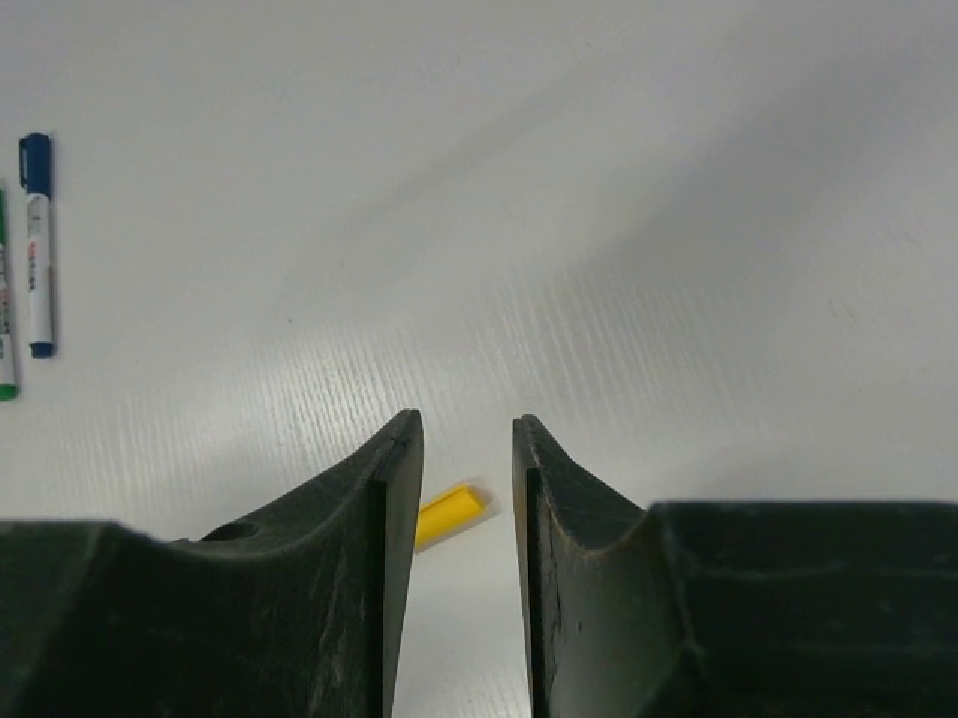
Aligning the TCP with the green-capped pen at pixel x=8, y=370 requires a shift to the left.
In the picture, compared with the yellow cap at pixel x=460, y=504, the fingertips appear higher.
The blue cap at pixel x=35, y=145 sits 37 centimeters from the gripper's fingertips.
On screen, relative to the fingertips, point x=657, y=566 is lower.
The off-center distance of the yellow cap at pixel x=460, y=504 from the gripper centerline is 1 centimeter to the left.
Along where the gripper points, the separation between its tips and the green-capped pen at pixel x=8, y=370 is 12 centimeters.
